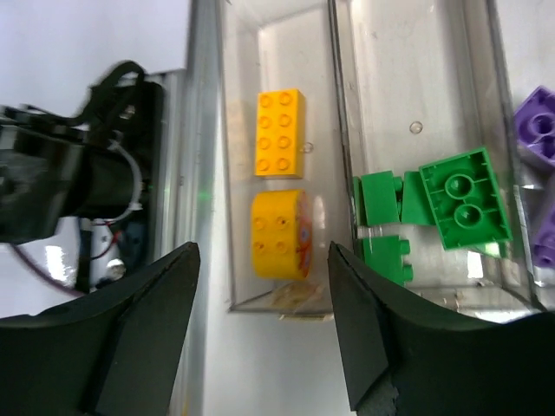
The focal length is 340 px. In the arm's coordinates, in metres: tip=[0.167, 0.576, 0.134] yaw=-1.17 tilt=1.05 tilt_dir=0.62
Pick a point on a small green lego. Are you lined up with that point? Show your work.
Small green lego: at (417, 211)
Going straight down, the gripper lands at: (323, 252)
Offset right in the picture ≈ 0.065 m
Offset up in the picture ≈ 0.023 m
Picture right, in the arm's axes = (cos(yaw), sin(yaw)) = (cos(-1.17), sin(-1.17)) = (0.390, -0.921)
Picture up, in the arm's axes = (-sin(yaw), cos(yaw)) = (0.921, 0.390)
Move = offset right × picture right + offset up × picture up = 0.065 × (0.390, -0.921) + 0.023 × (0.921, 0.390) = (0.047, -0.051) m
New position = tip + move = (0.167, 0.576) + (0.047, -0.051) = (0.214, 0.525) m
Distance to move = √(0.047² + (-0.051)²) = 0.069 m
Lined up (within 0.02 m)? 0.069 ≥ 0.02, so no
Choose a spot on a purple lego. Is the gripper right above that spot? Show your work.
Purple lego: at (534, 116)
Going straight down, the gripper lands at: (323, 252)
Offset right in the picture ≈ 0.129 m
Offset up in the picture ≈ 0.077 m
Picture right, in the arm's axes = (cos(yaw), sin(yaw)) = (cos(-1.17), sin(-1.17)) = (0.390, -0.921)
Picture up, in the arm's axes = (-sin(yaw), cos(yaw)) = (0.921, 0.390)
Move = offset right × picture right + offset up × picture up = 0.129 × (0.390, -0.921) + 0.077 × (0.921, 0.390) = (0.121, -0.089) m
New position = tip + move = (0.167, 0.576) + (0.121, -0.089) = (0.288, 0.487) m
Distance to move = √(0.121² + (-0.089)²) = 0.150 m
Lined up (within 0.02 m)? 0.150 ≥ 0.02, so no
